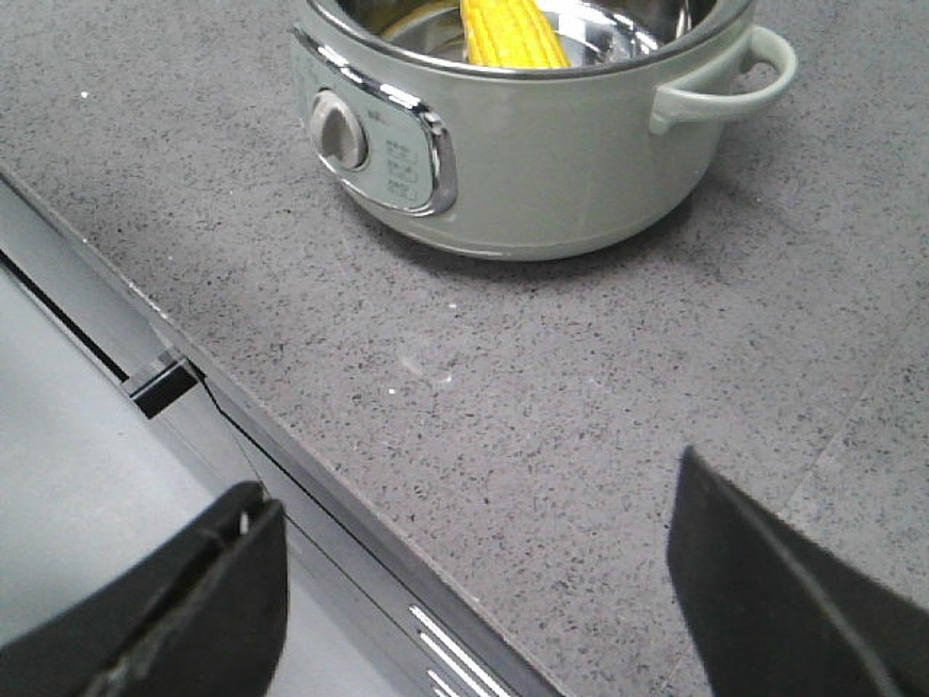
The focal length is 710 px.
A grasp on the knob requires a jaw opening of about 38 mm.
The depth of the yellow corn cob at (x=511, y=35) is 381 mm.
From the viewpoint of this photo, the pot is 329 mm away.
